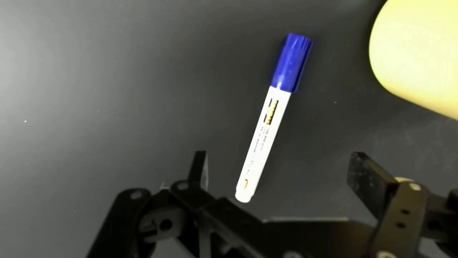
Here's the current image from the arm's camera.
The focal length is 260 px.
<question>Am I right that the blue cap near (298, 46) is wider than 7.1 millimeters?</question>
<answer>Yes.</answer>
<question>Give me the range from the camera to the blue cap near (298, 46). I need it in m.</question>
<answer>0.172 meters.</answer>
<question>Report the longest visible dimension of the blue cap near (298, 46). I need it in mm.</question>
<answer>36 millimeters.</answer>
